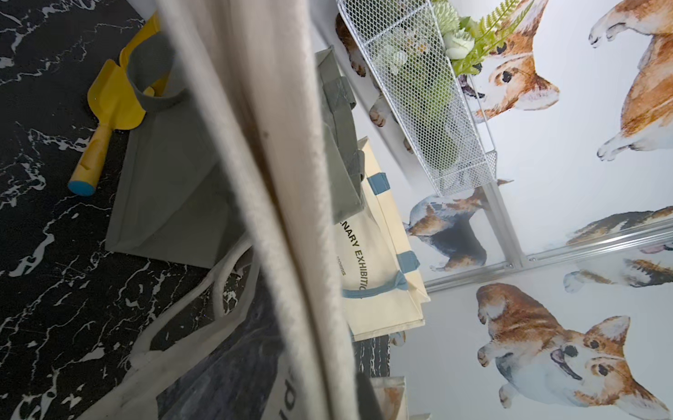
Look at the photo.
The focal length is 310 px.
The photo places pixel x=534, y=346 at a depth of 76.4 cm.
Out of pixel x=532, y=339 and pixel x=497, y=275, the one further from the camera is pixel x=497, y=275.
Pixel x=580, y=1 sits 47.2 cm from the camera.
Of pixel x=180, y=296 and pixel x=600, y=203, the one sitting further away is pixel x=600, y=203.
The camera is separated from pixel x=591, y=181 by 68.9 cm.
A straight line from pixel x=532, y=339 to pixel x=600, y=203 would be 36.2 cm long.
